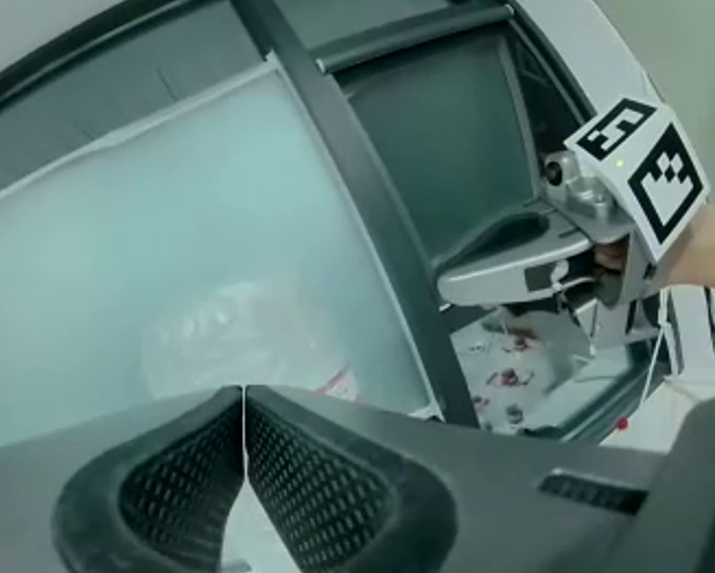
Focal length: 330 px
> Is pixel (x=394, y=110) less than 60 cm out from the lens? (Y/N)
N
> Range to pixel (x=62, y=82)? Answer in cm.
The camera is 82.5 cm from pixel (x=62, y=82).
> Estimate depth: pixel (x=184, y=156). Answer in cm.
89.5 cm from the camera.
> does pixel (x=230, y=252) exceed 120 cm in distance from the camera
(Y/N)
N
